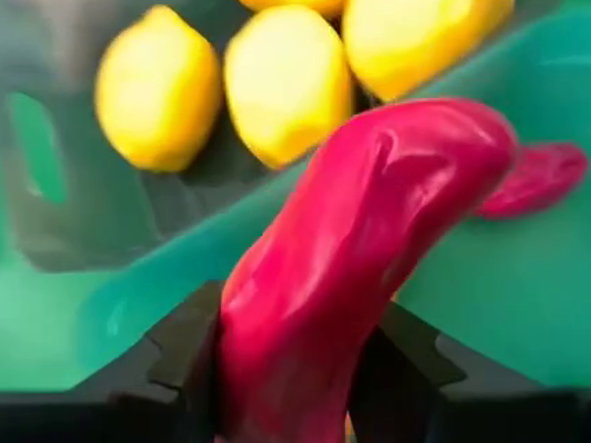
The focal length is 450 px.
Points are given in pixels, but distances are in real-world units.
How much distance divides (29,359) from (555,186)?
291mm

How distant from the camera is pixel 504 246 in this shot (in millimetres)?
178

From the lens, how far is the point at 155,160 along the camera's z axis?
0.673 ft

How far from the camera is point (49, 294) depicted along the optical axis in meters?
0.27

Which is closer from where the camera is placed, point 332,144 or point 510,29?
point 332,144

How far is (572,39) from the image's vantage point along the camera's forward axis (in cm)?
12.6

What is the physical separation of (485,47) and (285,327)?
0.10m

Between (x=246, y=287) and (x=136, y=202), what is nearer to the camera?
(x=246, y=287)

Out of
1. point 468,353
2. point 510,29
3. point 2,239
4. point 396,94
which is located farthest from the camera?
point 2,239

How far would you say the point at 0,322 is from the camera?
281 mm

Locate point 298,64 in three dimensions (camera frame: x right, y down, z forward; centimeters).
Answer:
(0.1, -6.0, 17.2)

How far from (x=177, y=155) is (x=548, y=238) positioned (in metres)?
0.15

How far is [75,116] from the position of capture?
0.754 feet

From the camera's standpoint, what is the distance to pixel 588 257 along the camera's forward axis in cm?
16.9

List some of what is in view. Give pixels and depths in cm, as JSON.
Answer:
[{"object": "red pepper", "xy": [365, 233], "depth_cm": 6.8}, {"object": "dark grey bin", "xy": [33, 180], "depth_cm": 17.5}, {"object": "teal bin", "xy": [517, 289], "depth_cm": 17.6}]

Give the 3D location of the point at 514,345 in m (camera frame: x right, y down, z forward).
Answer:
(0.078, 0.045, 0.173)

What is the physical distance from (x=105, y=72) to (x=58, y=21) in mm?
57

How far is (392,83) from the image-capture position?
0.531 ft
